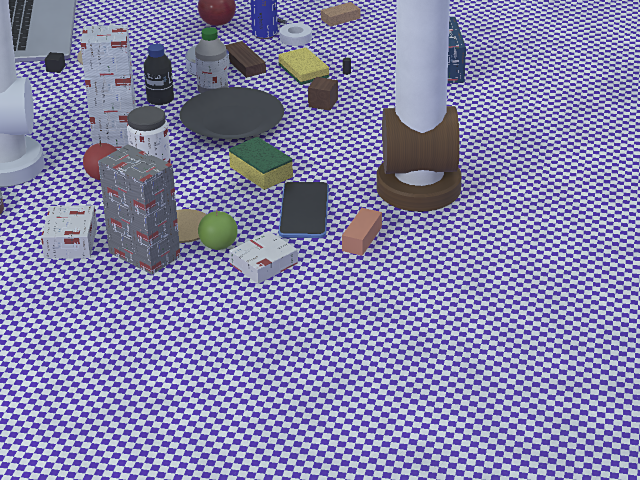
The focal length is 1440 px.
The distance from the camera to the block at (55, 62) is 2.81 metres.
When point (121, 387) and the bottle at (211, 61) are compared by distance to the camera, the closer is point (121, 387).
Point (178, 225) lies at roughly 2.37 metres from the camera.
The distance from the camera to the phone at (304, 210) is 2.39 metres.
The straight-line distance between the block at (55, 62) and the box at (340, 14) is 0.59 metres.
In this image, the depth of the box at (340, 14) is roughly 2.97 metres.
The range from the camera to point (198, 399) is 2.02 metres.
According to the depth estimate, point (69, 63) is 2.86 metres from the camera.
